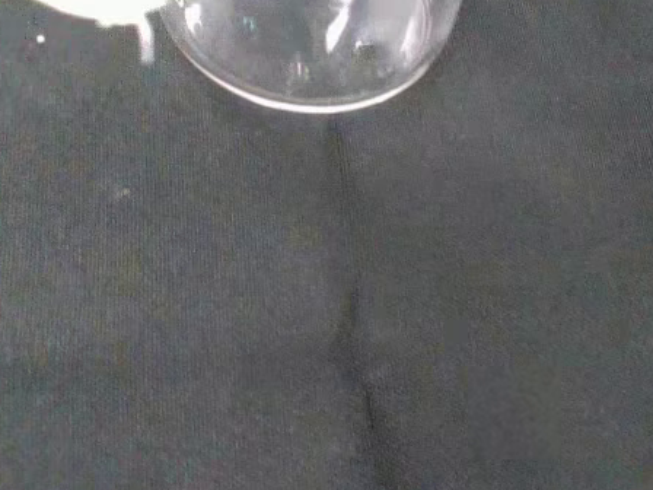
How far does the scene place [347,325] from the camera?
7.10 inches

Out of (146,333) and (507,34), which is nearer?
(146,333)

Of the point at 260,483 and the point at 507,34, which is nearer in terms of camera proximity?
the point at 260,483

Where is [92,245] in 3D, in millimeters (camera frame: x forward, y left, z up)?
(184, 47, 0)

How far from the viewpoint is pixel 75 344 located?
174 millimetres

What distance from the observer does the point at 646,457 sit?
0.577ft

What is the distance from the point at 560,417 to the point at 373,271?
0.048 metres

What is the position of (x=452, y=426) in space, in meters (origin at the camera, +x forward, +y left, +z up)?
(0.174, -0.025, -0.036)

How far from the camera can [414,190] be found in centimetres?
19.4

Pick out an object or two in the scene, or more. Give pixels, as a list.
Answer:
- beaker (302,9)

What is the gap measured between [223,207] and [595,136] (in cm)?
8.8

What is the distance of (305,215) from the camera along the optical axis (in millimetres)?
189

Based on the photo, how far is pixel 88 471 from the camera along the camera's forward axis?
0.163 meters

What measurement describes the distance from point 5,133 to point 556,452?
5.13 inches

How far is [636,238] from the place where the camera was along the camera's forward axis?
0.641 ft

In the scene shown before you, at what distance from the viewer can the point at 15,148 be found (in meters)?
0.190

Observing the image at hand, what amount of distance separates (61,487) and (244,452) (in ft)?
0.106
